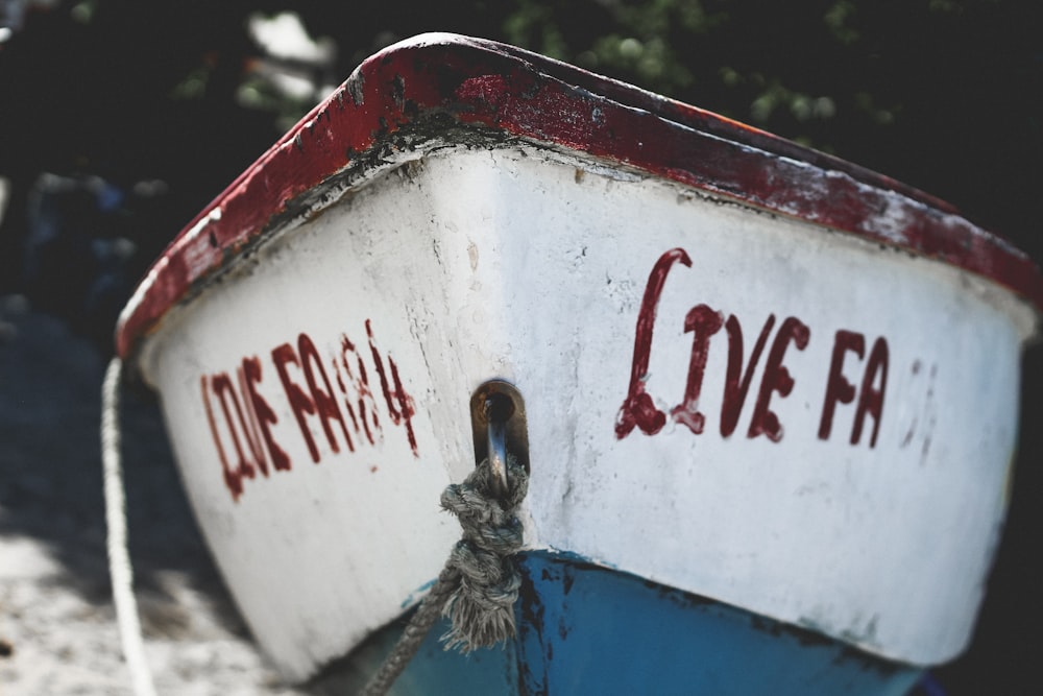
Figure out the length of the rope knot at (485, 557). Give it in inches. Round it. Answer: 9 inches
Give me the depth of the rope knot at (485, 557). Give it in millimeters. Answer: 1591 millimeters
